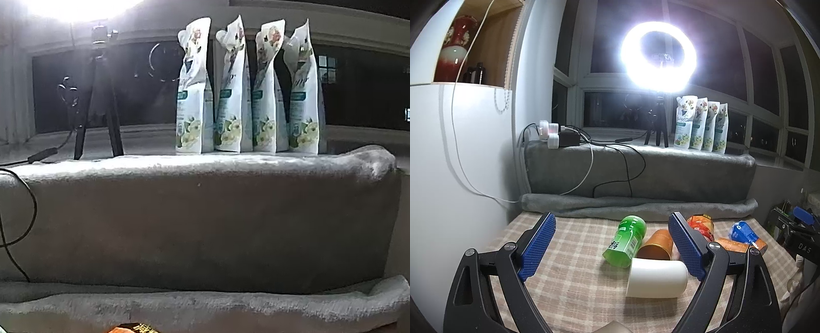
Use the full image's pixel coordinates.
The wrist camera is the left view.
distance from camera to point [219, 202]: 416 millimetres
point [247, 303] z distance from camera: 378 millimetres
point [76, 166] range from camera: 435 millimetres
point [65, 231] distance from lens: 417 millimetres
point [178, 319] camera depth: 379 millimetres
camera range to point [391, 215]: 420 millimetres
